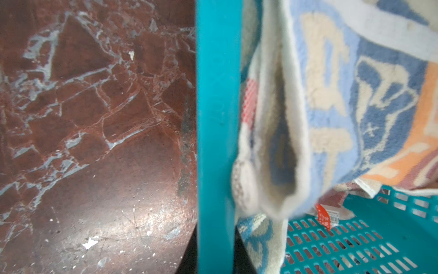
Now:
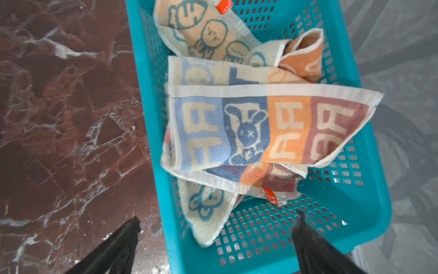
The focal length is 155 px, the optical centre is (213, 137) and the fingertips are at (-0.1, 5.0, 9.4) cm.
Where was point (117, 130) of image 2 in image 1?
[98, 56]
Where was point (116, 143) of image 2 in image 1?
[97, 82]
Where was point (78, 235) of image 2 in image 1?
[34, 241]
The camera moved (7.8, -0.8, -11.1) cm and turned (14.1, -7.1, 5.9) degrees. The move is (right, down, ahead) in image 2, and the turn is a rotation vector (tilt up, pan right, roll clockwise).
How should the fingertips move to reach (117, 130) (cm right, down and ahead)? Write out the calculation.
In image 1: (98, 56)
Lens distortion: small, but non-square pixels can throw off triangulation
Estimated depth ≈ 25.7 cm
Right of the camera = (x - centre x) · depth / focal length = (117 - 213) · 25.7 / 155 = -15.9 cm
Down from the camera = (y - centre y) · depth / focal length = (130 - 137) · 25.7 / 155 = -1.2 cm
From the fingertips = (right, down, depth) - fingertips = (-15.9, -1.2, 25.7) - (-0.1, 5.0, 9.4) = (-15.8, -6.2, 16.3) cm
Is that point where the fingertips would close? no
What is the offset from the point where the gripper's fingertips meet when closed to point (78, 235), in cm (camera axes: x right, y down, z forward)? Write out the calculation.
In image 1: (34, 241)
Lens distortion: small
Corrected for the turn = (34, 241) rotated by (-14.1, 7.1, -5.9) degrees = (54, 308)
Disparity in y = 308 - 235 = 73 px
Pixels from centre = 308 - 137 = 171 px
Depth = (focal length · move down - pixels from centre · move ahead) / disparity = (155 · (-0.8) - 171 · (-11.1)) / 73 = (-124 - (-1898.1)) / 73 = 1774.1 / 73 = 24.3 cm
Right of the camera ≈ -21.3 cm
Down from the camera ≈ 14.3 cm
From the fingertips = (right, down, depth) - fingertips = (-21.3, 14.3, 24.3) - (-0.1, 5.0, 9.4) = (-21.2, 9.3, 14.9) cm
Is that point where the fingertips would close? no
